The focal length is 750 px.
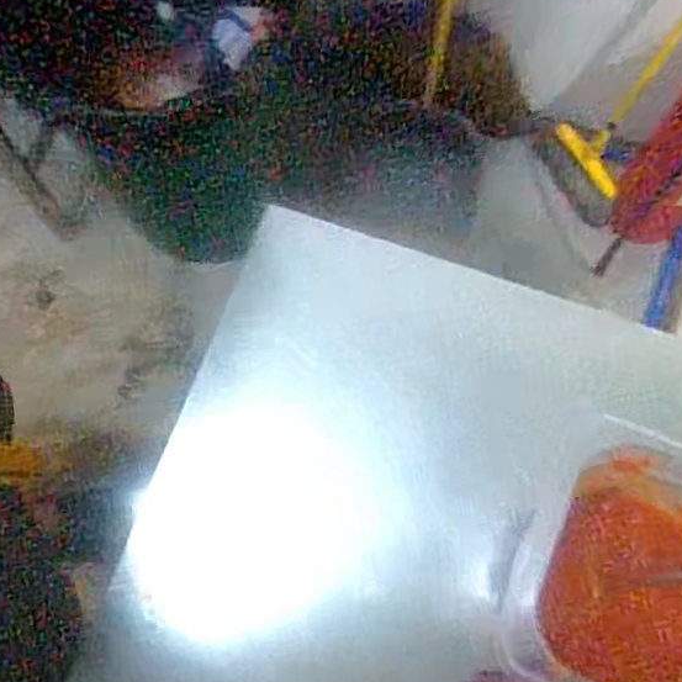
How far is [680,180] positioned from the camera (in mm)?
1150

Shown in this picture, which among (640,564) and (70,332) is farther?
(70,332)

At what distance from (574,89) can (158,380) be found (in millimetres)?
819

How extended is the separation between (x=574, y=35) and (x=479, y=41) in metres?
0.144

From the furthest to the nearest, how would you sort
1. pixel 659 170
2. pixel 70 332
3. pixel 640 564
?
pixel 70 332
pixel 659 170
pixel 640 564

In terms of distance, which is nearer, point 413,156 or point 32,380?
point 32,380

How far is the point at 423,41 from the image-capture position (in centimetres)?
128.4

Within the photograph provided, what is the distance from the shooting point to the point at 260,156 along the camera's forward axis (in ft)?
4.478

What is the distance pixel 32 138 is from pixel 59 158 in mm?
121

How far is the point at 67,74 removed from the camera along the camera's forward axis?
1.189 metres

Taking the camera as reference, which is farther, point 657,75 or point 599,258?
point 599,258

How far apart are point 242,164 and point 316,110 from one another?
15.6cm

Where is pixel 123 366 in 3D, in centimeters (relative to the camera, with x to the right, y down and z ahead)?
(-37.1, 4.6, 127.3)

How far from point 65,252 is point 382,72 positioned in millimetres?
614

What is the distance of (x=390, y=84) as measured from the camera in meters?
1.328

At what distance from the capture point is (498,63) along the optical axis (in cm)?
129.0

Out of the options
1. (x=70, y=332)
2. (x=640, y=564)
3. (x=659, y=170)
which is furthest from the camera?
(x=70, y=332)

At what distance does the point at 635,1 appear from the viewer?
3.776 ft

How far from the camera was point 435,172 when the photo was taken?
4.544 feet

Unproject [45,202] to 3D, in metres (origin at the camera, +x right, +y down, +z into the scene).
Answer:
(-0.507, -0.233, 1.303)

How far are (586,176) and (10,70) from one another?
91.1 centimetres

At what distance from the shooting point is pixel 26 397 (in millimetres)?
1233

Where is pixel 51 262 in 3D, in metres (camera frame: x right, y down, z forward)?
(-0.497, -0.133, 1.293)
